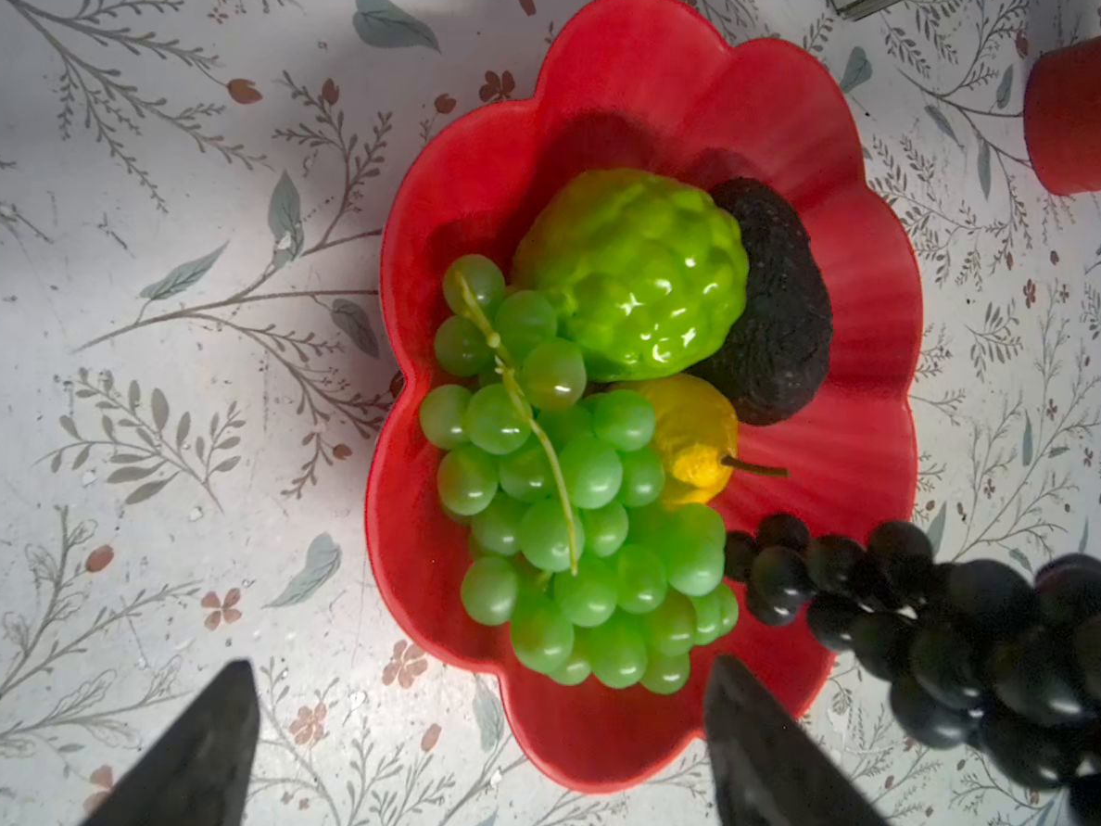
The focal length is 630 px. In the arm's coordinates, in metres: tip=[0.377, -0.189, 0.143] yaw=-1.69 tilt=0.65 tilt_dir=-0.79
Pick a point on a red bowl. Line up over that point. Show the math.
Red bowl: pixel (659, 98)
Spot straight below the gripper: (304, 511)
Error right in the image ~ 0.122 m
Error up in the image ~ 0.139 m
Image right, in the arm's axes = (cos(yaw), sin(yaw)) = (cos(-1.69), sin(-1.69)) = (-0.119, -0.993)
Image up, in the arm's axes = (-sin(yaw), cos(yaw)) = (0.993, -0.119)
Move = error right * image right + error up * image up = 0.122 * (-0.119, -0.993) + 0.139 * (0.993, -0.119) = (0.124, -0.138) m
Goal = tip + move = (0.377, -0.189) + (0.124, -0.138) = (0.501, -0.327) m
Distance to move = sqrt(0.124**2 + (-0.138)**2) = 0.186 m
Already lined up (within 0.02 m)? 0.186 >= 0.02, so no
